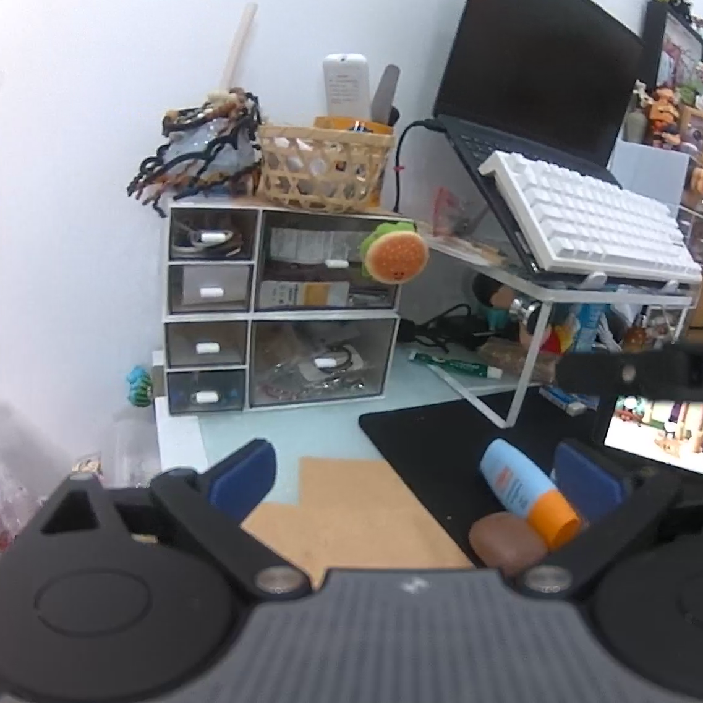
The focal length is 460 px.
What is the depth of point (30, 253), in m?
0.35
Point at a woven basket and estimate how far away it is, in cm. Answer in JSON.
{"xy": [323, 172], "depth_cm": 32.8}
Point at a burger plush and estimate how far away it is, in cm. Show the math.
Position in the image: (397, 258)
Endpoints: (360, 255), (428, 251)
Size in pixels = sqrt((428 - 360)^2 + (255 - 251)^2) = 68 px
Real size ≈ 6.0 cm
Distance from the camera = focal length * real size / size in pixels = 460 * 6.0 / 68 = 40.6 cm
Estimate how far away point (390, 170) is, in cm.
48.4
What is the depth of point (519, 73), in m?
0.49
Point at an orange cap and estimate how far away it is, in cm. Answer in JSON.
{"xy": [553, 520], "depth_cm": 27.8}
